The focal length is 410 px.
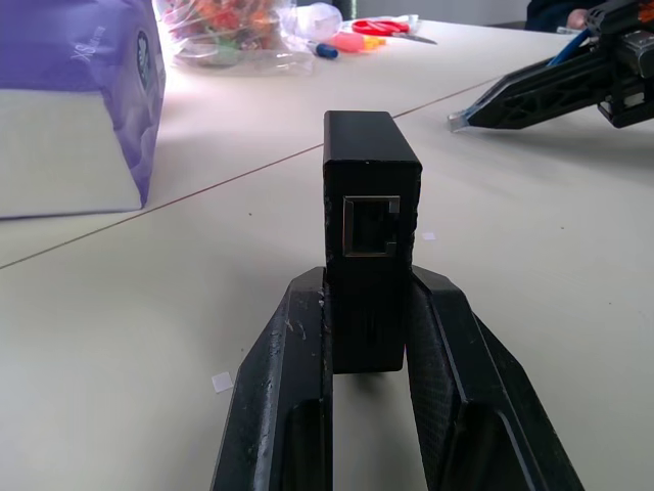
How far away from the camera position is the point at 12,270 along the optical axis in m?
0.158

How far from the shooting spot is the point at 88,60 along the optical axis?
15.1cm

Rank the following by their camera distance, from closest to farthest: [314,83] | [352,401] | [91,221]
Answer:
[352,401], [91,221], [314,83]

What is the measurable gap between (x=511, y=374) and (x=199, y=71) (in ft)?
1.418

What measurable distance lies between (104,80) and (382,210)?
0.427 ft

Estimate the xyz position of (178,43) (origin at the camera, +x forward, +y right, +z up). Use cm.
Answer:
(40.5, -15.1, 20.5)

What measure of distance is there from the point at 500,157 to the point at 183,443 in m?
0.216

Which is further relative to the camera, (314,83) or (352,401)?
(314,83)

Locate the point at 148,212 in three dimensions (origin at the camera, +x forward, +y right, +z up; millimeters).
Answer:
(195, -87, 16)

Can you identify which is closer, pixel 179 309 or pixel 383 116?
pixel 383 116

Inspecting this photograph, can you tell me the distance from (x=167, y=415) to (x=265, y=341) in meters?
0.055

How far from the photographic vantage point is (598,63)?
0.698 feet

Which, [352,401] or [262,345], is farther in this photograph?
[352,401]

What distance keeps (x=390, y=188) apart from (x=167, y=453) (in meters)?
0.083

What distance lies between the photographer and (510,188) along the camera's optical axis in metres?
0.205

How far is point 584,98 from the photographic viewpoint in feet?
0.735

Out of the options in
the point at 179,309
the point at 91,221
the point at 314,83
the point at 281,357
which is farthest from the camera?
the point at 314,83

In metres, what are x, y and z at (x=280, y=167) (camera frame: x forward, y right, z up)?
(0.231, -0.027, 0.045)

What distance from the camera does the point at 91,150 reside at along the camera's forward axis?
0.166 metres

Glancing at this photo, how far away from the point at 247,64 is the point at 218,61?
31mm

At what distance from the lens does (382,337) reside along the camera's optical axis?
0.095 m

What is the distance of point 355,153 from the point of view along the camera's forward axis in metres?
0.082

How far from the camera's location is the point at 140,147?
192mm
